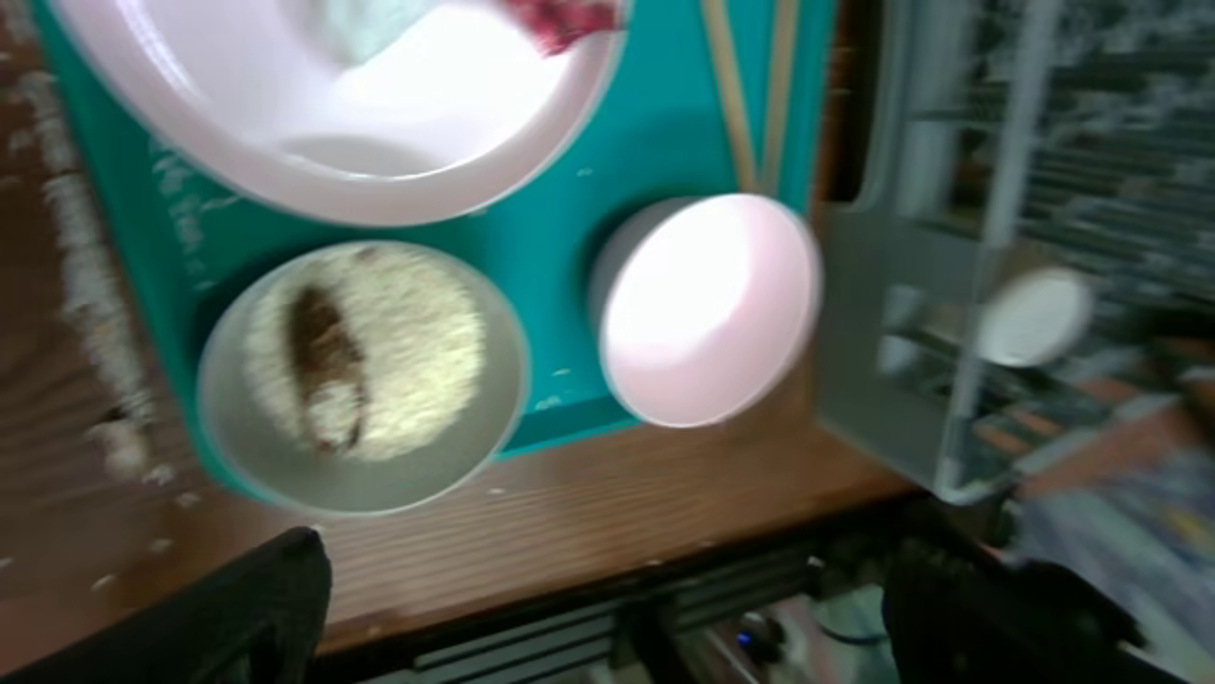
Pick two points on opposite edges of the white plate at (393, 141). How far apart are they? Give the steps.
Physical size ≈ 15.9 cm
Edge pixels: (135, 113), (589, 113)
Apparent size = 589 - 135 = 454 px
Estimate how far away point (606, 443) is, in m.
0.362
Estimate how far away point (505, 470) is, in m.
0.341
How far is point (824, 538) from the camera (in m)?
0.464
